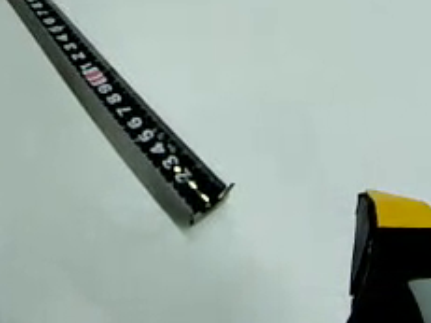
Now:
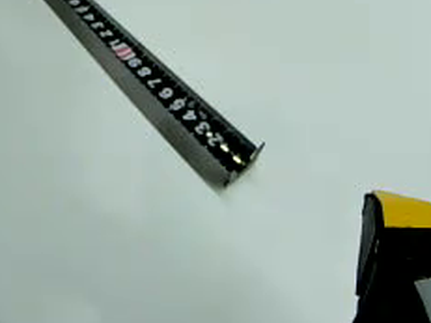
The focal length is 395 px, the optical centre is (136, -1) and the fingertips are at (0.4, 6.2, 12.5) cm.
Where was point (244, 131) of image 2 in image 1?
[213, 168]
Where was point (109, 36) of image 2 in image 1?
[81, 59]
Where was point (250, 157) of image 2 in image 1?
[219, 196]
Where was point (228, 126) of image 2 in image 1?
[197, 161]
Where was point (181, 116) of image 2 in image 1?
[149, 149]
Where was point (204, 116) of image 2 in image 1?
[173, 149]
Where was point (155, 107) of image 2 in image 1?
[123, 137]
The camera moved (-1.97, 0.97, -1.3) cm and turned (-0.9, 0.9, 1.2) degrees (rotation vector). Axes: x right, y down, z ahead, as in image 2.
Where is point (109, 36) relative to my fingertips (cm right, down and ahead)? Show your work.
Match in image 1: (81, 59)
Lens distortion: small
Corrected for the turn = (81, 59) rotated by (0.9, -0.9, -1.2) degrees = (76, 54)
Shift in x = 76 - 109 = -33 px
Pixels from centre = 76 - 136 = -60 px
Depth = (focal length * move right - pixels from centre * move ahead) / shift = (395 * (-1.97) - (-60) * (-1.3)) / (-33) = (-778.15 - 78) / (-33) = -856.15 / (-33) = 25.9 cm
Right of the camera = (x - centre x) * depth / focal length = (109 - 136) * 25.9 / 395 = -1.8 cm
Down from the camera = (y - centre y) * depth / focal length = (36 - (-1)) * 25.9 / 395 = 2.4 cm
From the fingertips = (right, down, depth) - fingertips = (-1.8, 2.4, 25.9) - (0.4, 6.2, 12.5) = (-2.2, -3.8, 13.4) cm
Is that point where the fingertips would close? no
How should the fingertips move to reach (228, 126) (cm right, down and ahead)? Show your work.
Match in image 1: (197, 161)
Lens distortion: large, but it has little effect on this depth
Corrected for the turn = (197, 161) rotated by (0.9, -0.9, -1.2) degrees = (194, 152)
Shift in x = 194 - 228 = -34 px
Pixels from centre = 194 - 136 = 58 px
Depth = (focal length * move right - pixels from centre * move ahead) / shift = (395 * (-1.97) - 58 * (-1.3)) / (-34) = (-778.15 - (-75.4)) / (-34) = -702.75 / (-34) = 20.7 cm
Right of the camera: about 5.1 cm
Down from the camera: about 7.0 cm
From the fingertips = (right, down, depth) - fingertips = (5.1, 7.0, 20.7) - (0.4, 6.2, 12.5) = (4.7, 0.8, 8.2) cm
Is that point where the fingertips would close? no
